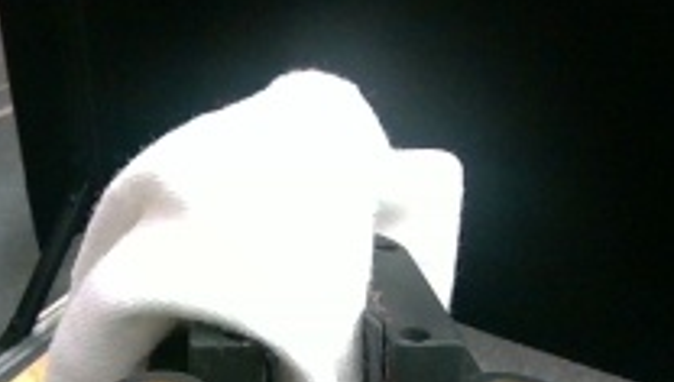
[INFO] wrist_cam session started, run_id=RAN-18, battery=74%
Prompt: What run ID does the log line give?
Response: RAN-18

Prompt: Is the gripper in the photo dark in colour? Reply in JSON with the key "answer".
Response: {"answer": "yes"}

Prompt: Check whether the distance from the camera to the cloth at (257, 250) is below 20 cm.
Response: yes

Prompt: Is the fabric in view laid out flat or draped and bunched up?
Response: draped and bunched up

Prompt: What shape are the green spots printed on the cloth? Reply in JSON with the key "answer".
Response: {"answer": "There are no green spots to be seen; the cloth looks plain white."}

